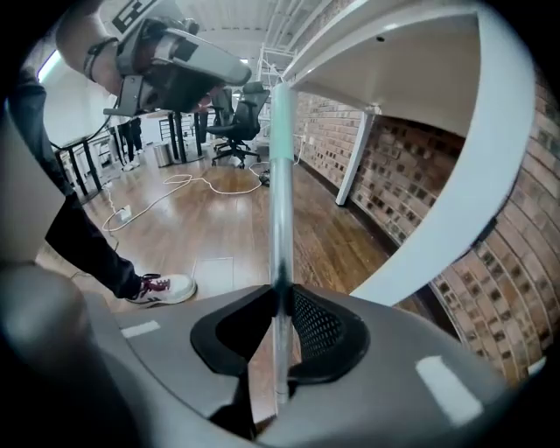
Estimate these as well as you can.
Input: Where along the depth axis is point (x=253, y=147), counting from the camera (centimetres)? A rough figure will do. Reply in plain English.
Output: It's 231 centimetres away.
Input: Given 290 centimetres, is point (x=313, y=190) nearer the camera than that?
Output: yes
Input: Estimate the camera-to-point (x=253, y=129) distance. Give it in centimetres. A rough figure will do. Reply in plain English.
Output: It's roughly 141 centimetres from the lens.
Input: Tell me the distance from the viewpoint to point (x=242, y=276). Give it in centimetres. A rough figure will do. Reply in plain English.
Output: Somewhere near 49 centimetres.
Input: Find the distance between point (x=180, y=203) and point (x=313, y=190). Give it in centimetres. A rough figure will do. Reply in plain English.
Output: The distance is about 110 centimetres.
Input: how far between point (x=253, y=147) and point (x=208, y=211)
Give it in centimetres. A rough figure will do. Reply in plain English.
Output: 204 centimetres
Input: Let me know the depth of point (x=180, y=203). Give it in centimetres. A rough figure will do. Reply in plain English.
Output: The depth is 81 centimetres.
